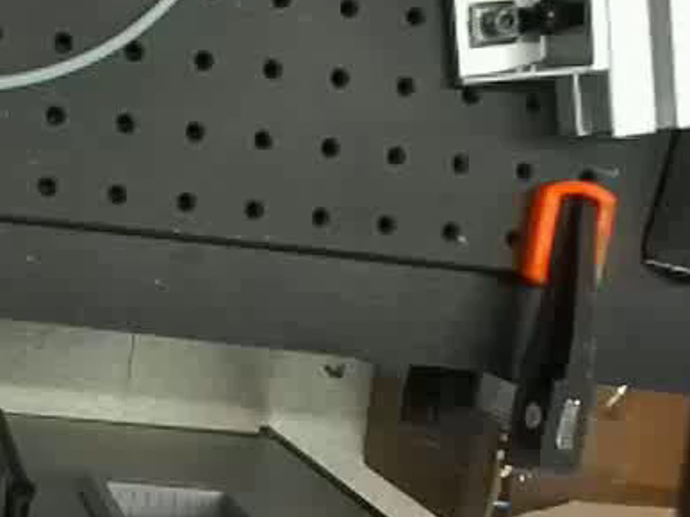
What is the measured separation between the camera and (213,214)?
46.0 cm

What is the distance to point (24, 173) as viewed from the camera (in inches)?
17.27

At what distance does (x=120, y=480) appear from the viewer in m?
0.883

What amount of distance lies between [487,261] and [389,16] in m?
0.097

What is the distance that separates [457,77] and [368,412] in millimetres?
802

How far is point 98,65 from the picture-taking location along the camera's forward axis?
0.444 metres

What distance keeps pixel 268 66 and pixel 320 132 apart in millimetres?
30

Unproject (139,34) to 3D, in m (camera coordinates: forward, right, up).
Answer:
(0.442, -0.070, 0.076)

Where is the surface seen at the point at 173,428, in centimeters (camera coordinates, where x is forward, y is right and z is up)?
(113.9, -15.1, -15.0)

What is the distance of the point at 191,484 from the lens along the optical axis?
91.1cm

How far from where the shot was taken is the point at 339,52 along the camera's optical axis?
1.549 feet

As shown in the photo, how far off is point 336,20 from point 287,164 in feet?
0.176

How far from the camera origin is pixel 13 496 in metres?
0.761

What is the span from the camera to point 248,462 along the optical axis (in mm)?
1017

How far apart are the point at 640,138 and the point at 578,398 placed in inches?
4.06

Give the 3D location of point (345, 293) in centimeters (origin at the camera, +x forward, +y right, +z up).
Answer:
(48.5, -0.1, -1.3)

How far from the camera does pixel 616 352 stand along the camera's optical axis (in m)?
0.535

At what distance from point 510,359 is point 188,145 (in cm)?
15.0
